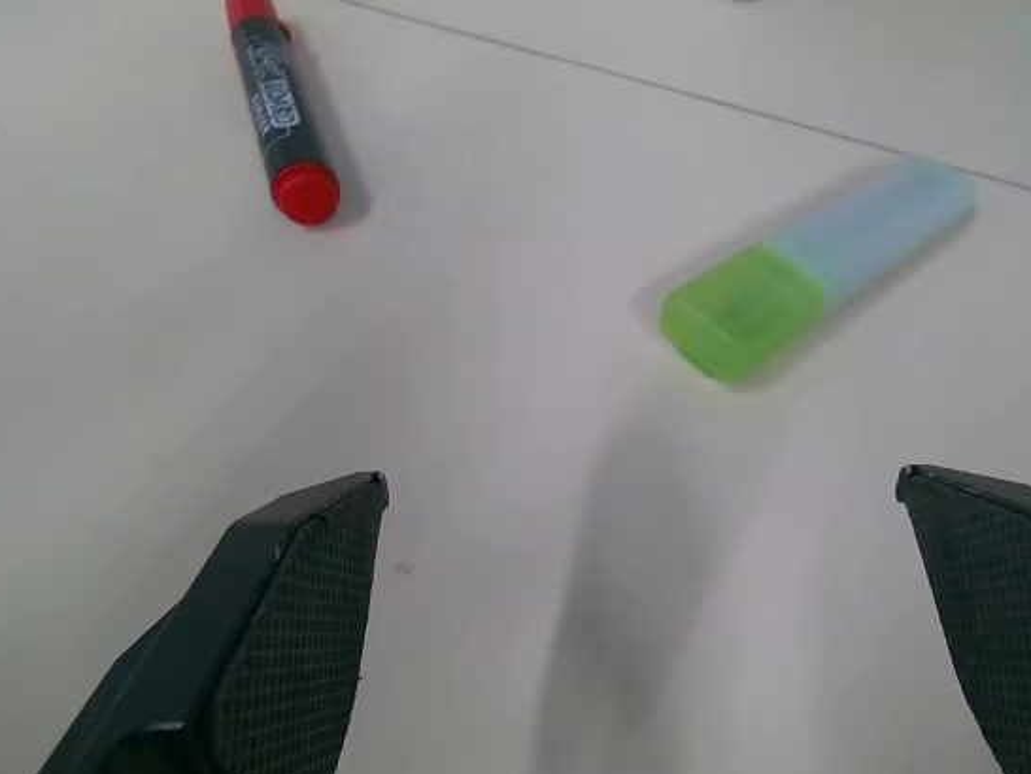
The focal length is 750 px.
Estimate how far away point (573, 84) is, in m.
0.27
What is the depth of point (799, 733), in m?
0.13
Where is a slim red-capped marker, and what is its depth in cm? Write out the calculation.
Location: (306, 189)
Endpoints: (253, 117), (306, 104)
Apparent size = sqrt((306 - 253)^2 + (117 - 104)^2) = 55 px
Physical size ≈ 1.6 cm
Depth = focal length * physical size / apparent size = 750 * 1.6 / 55 = 21.8 cm
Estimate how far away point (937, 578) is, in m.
0.09
